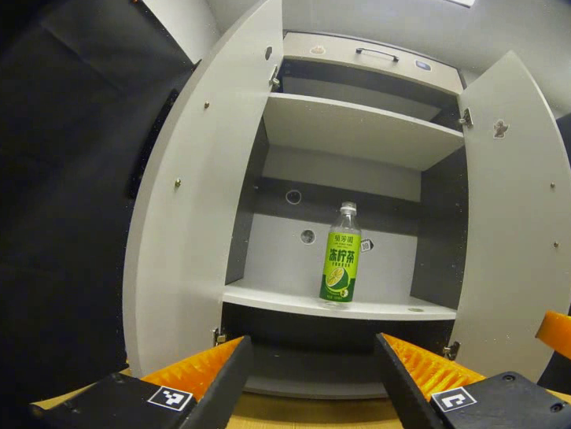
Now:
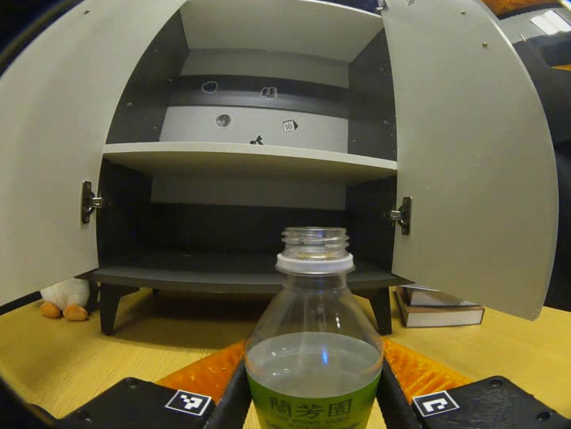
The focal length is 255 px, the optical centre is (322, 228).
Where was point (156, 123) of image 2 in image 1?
[245, 233]
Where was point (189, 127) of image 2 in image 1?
[276, 241]
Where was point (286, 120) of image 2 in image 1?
[363, 240]
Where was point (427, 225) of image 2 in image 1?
[466, 364]
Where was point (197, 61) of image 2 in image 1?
[277, 160]
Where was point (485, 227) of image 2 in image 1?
hidden
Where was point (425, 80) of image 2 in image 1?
[493, 251]
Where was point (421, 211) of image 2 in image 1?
[464, 354]
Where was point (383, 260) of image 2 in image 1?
hidden
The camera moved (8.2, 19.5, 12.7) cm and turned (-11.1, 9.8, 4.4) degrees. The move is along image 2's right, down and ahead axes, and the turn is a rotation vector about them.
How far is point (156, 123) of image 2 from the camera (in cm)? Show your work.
In image 1: (245, 233)
Lens distortion: too large to triangulate
Depth ~ 45.0 cm
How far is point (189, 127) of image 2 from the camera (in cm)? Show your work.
In image 1: (276, 241)
Lens distortion: too large to triangulate
Depth ~ 51.8 cm
